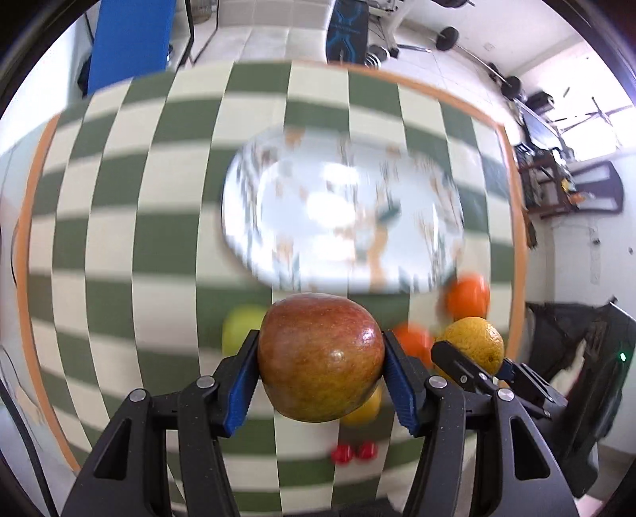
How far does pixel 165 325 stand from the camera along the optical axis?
20.8cm

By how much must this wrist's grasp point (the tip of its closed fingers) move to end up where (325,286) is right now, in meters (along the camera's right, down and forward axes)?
(0.005, -0.019, 0.093)

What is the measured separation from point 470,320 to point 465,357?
0.120ft

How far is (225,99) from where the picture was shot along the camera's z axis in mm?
219

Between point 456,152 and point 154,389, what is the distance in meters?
0.503

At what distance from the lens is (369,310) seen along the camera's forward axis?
257 millimetres

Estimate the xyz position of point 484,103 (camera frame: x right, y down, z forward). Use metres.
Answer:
(1.372, -1.389, 1.310)

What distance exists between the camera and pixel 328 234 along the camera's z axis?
0.238 metres

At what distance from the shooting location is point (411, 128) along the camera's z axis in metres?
0.272

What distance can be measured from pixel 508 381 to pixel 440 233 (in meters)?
0.184

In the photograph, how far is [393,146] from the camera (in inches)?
10.27

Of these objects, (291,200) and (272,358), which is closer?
(272,358)

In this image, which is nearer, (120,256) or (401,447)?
(120,256)

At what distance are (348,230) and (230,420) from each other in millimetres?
210

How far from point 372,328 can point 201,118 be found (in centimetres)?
27.8

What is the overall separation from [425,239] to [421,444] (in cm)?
30.2

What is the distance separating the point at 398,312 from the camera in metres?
0.265

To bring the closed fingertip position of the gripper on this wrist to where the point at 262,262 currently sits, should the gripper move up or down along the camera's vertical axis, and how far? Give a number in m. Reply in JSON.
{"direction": "up", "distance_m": 0.042}

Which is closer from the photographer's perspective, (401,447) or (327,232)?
(327,232)

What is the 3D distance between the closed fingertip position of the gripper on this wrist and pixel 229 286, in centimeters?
12.9

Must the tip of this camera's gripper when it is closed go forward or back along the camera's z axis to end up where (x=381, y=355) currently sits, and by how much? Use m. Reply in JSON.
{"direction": "back", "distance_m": 0.037}

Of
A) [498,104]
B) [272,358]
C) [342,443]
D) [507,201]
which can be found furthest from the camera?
[498,104]

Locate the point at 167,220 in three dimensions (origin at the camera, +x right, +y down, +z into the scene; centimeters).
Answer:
(-15.5, -5.0, 20.9)

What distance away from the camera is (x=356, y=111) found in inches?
10.02

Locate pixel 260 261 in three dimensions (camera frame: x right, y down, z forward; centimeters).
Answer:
(-5.3, -0.7, 21.3)

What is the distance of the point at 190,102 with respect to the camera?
0.209 meters

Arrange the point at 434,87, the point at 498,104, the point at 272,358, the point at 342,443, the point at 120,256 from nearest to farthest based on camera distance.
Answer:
the point at 272,358
the point at 120,256
the point at 342,443
the point at 434,87
the point at 498,104
